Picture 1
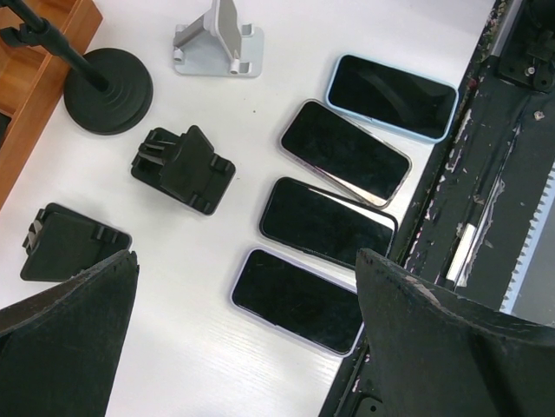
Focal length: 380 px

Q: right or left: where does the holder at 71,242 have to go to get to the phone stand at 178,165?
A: right
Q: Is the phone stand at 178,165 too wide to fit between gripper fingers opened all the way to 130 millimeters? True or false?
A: False.
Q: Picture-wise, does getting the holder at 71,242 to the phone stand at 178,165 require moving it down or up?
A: up
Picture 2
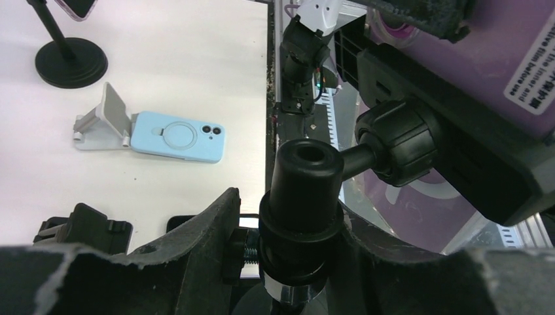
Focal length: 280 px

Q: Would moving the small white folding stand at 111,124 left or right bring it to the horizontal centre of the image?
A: right
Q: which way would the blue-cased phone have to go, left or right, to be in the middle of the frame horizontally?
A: right
